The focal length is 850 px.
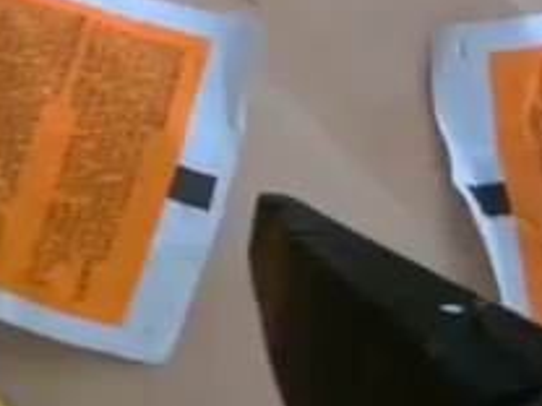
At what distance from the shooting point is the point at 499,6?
0.19 m

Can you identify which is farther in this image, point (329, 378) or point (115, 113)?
point (115, 113)

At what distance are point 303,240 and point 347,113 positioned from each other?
0.291ft

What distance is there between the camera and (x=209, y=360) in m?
0.17

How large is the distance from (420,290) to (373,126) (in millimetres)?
99

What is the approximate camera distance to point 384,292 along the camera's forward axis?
84mm

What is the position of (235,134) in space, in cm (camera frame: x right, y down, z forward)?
(-0.7, -1.4, 17.3)

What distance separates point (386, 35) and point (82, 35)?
0.06 metres

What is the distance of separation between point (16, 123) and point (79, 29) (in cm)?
2.3

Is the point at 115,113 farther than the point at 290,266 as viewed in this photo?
Yes

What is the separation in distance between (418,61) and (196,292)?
65 mm

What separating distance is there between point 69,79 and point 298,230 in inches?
3.34

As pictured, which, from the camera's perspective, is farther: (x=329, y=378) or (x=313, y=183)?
(x=313, y=183)

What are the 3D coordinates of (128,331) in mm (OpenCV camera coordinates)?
(-27, 25, 165)

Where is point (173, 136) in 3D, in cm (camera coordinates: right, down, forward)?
(-1.9, -1.3, 16.8)

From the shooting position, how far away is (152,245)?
0.544ft

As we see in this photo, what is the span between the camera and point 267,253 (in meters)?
0.10

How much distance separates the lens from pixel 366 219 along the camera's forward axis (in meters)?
0.18

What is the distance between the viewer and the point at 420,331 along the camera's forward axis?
3.00 inches

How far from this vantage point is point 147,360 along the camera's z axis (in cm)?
16.6

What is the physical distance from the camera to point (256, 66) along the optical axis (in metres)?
0.18
